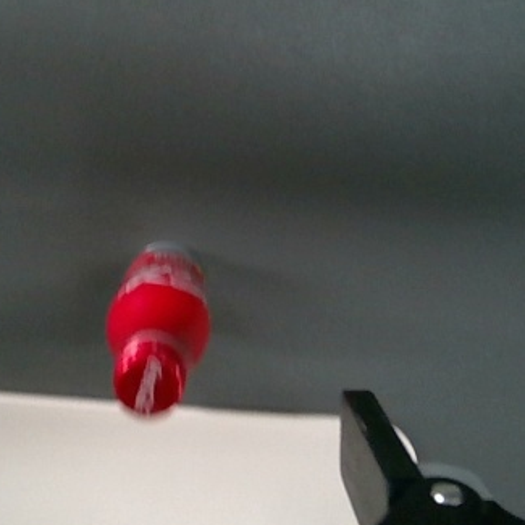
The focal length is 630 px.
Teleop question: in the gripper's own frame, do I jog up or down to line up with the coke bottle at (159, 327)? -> Down.
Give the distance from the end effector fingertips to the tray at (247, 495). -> 317mm.
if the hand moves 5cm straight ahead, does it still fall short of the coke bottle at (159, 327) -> Yes.
